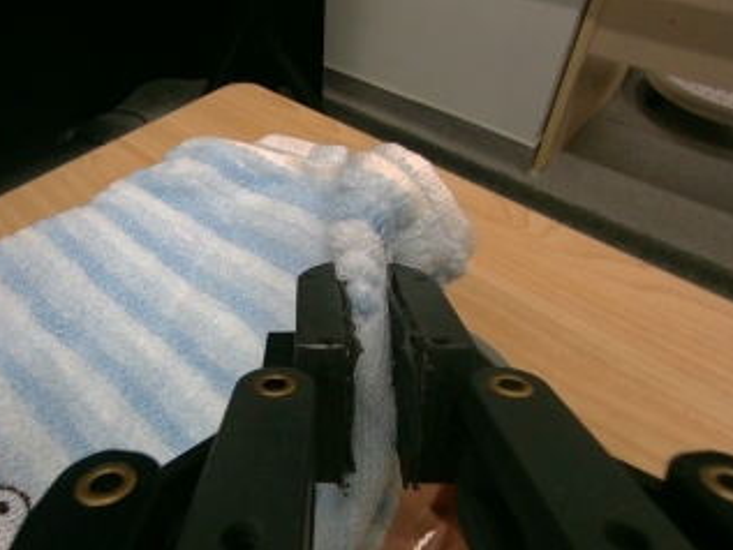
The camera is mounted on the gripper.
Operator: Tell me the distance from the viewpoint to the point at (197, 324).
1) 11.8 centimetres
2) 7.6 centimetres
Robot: 1) 11.8 centimetres
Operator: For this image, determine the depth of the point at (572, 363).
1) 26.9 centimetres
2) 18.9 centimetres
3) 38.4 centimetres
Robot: 1) 26.9 centimetres
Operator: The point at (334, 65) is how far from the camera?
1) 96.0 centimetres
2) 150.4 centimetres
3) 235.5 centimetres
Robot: 2) 150.4 centimetres
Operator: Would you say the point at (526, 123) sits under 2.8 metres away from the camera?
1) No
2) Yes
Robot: 2) Yes
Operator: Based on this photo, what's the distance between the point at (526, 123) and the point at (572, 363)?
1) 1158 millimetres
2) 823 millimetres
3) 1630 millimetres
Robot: 1) 1158 millimetres
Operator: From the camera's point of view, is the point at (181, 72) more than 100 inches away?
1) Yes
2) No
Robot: 2) No
